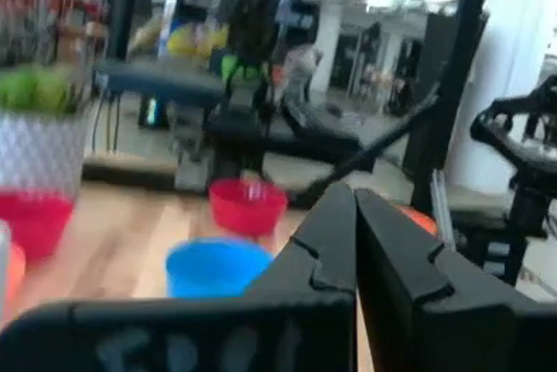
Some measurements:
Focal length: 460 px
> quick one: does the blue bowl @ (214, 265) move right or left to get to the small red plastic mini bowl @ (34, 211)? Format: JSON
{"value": "left"}
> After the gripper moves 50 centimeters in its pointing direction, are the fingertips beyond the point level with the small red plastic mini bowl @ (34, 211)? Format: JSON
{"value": true}
